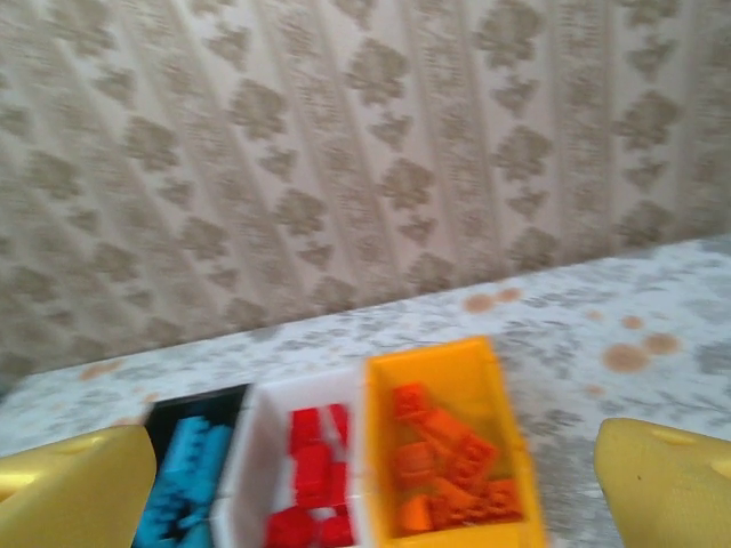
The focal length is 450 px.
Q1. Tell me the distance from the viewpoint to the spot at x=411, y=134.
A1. 52.1 cm.

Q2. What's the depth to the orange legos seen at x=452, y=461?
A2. 35.8 cm.

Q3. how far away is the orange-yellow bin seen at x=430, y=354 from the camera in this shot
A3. 42.4 cm.

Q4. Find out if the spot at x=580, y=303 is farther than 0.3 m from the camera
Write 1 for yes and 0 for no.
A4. 1

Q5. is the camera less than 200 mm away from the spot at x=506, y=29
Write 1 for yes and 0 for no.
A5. 0

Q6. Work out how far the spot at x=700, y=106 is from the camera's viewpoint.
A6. 49.5 cm.

